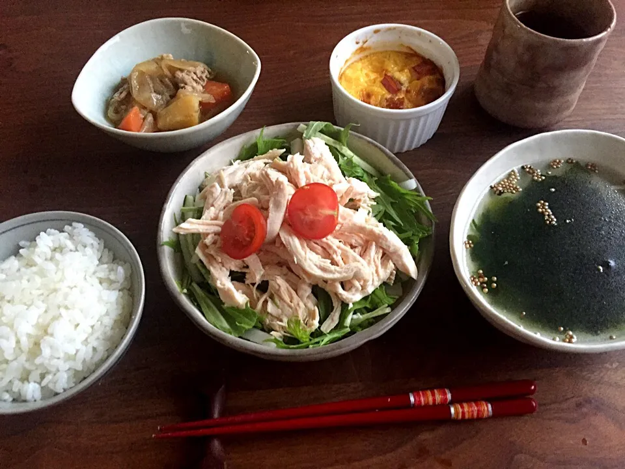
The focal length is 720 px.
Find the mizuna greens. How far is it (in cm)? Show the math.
Location: (351, 315)
Opposite edges: (203, 313), (416, 192)
Size in the image = √((416 − 203)² + (313 − 192)²) = 245 px
Actual size ≈ 14.8 cm
Depth = focal length × actual size ÷ size in the image = 720 × 14.8 ÷ 245 = 43.5 cm
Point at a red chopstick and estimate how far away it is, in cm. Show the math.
Location: (374, 418)
Opposite edges: (155, 436), (535, 405)
Size in the image = √((535 − 155)² + (436 − 405)²) = 381 px
Actual size ≈ 21.5 cm
Depth = focal length × actual size ÷ size in the image = 720 × 21.5 ÷ 381 = 40.6 cm
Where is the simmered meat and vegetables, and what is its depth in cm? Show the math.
Location: (166, 96)
Opposite edges: (108, 106), (229, 85)
Size in the image = √((229 − 108)² + (106 − 85)²) = 123 px
Actual size ≈ 8.8 cm
Depth = focal length × actual size ÷ size in the image = 720 × 8.8 ÷ 123 = 51.5 cm
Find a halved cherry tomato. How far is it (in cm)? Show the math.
Location: (314, 210)
Opposite edges: (308, 238), (319, 182)
Size in the image = √((319 − 308)² + (238 − 182)²) = 57 px
Actual size ≈ 3.3 cm
Depth = focal length × actual size ÷ size in the image = 720 × 3.3 ÷ 57 = 41.7 cm
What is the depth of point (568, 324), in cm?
41.6
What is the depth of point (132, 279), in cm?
43.5
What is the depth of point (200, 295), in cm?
42.5
